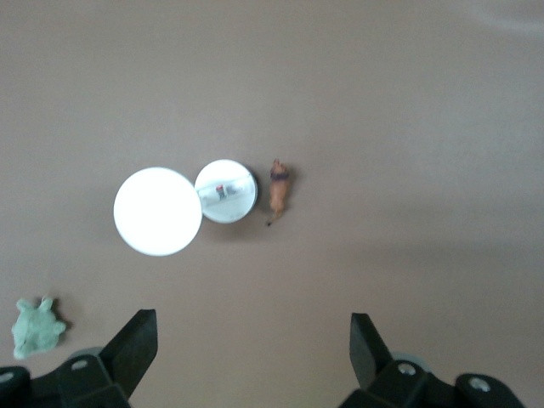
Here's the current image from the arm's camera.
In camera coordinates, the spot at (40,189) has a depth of 683 millimetres.
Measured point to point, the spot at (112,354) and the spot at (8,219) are 772 millimetres apart.
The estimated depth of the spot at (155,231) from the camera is 444 millimetres.
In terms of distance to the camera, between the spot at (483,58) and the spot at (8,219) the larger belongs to the spot at (8,219).
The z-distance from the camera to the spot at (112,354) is 115 millimetres.
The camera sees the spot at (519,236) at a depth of 626 millimetres.
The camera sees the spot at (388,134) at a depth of 624 millimetres.
